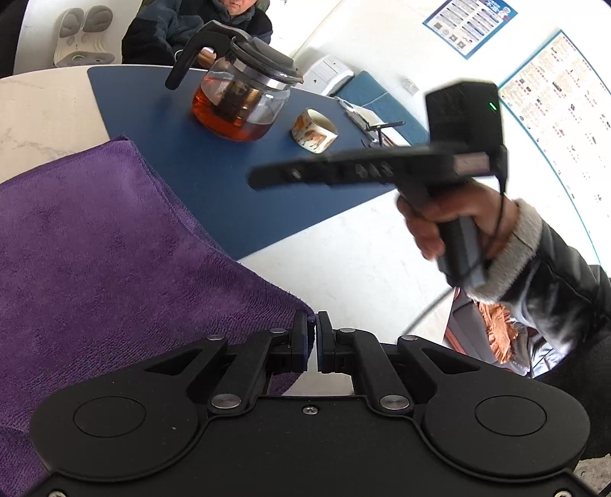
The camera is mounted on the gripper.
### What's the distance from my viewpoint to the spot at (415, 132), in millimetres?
2161

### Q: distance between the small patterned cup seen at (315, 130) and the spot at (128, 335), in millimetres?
373

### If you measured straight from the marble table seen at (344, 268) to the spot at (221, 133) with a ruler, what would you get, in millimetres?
209

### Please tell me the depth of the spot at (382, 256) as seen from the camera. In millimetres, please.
386

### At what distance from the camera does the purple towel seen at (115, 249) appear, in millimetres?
159

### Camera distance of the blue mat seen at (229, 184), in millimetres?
274

